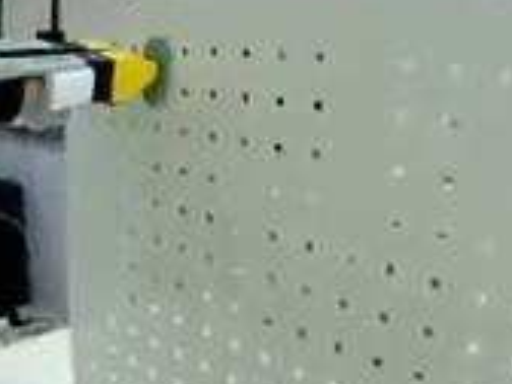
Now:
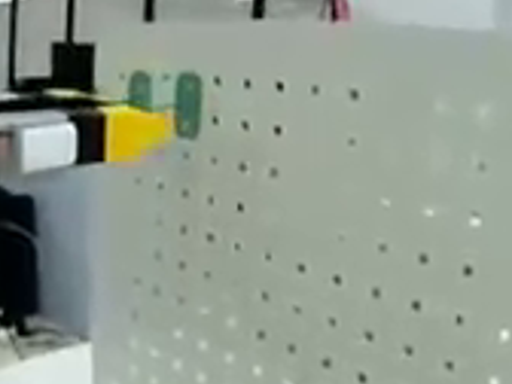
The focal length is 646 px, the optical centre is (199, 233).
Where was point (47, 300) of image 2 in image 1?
[37, 288]
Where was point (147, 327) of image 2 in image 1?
[124, 304]
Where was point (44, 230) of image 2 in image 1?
[32, 217]
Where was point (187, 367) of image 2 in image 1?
[164, 343]
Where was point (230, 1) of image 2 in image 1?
out of view
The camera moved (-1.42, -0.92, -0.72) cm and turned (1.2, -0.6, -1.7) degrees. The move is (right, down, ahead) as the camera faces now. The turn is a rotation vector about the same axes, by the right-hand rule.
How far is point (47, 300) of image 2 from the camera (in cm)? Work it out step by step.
Match in image 1: (37, 288)
Lens distortion: small
With the camera's turn undone = (37, 288) rotated by (-1.2, 0.6, 1.7) degrees = (42, 297)
Shift in x = 42 - 47 = -5 px, too small to triangulate
Estimated depth ~ 265.4 cm
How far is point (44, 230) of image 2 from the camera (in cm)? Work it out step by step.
Match in image 1: (32, 217)
Lens distortion: small
With the camera's turn undone = (32, 217) rotated by (-1.2, 0.6, 1.7) degrees = (40, 226)
Shift in x = 40 - 44 = -4 px, too small to triangulate
Estimated depth ~ 260.1 cm
